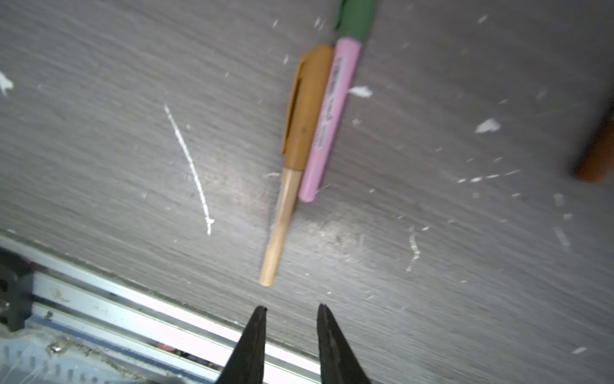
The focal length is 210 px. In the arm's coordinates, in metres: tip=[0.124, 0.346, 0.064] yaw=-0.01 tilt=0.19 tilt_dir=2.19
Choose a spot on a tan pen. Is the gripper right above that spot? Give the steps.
Tan pen: pixel (282, 226)
Spot straight below the gripper: (301, 246)
Gap right in the image ≈ -0.011 m
Gap up in the image ≈ 0.018 m
Image right, in the arm's axes = (cos(yaw), sin(yaw)) = (cos(-0.01), sin(-0.01)) = (1.000, -0.010)
Image up, in the arm's axes = (-sin(yaw), cos(yaw)) = (0.010, 1.000)
Move = gap right · image right + gap up · image up = -0.011 · (1.000, -0.010) + 0.018 · (0.010, 1.000) = (-0.011, 0.018) m
New position = tip + move = (0.124, 0.346) + (-0.011, 0.018) = (0.113, 0.364) m
Length of the move = √((-0.011)² + 0.018²) = 0.021 m
Lined up (within 0.02 m)? 0.021 ≥ 0.02, so no
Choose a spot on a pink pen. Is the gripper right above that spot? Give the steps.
Pink pen: pixel (327, 122)
Spot straight below the gripper: (301, 246)
Gap right in the image ≈ 0.014 m
Gap up in the image ≈ 0.075 m
Image right, in the arm's axes = (cos(yaw), sin(yaw)) = (cos(-0.01), sin(-0.01)) = (1.000, -0.010)
Image up, in the arm's axes = (-sin(yaw), cos(yaw)) = (0.010, 1.000)
Move = gap right · image right + gap up · image up = 0.014 · (1.000, -0.010) + 0.075 · (0.010, 1.000) = (0.015, 0.075) m
New position = tip + move = (0.124, 0.346) + (0.015, 0.075) = (0.139, 0.421) m
Length of the move = √(0.015² + 0.075²) = 0.076 m
Lined up (within 0.02 m)? 0.076 ≥ 0.02, so no
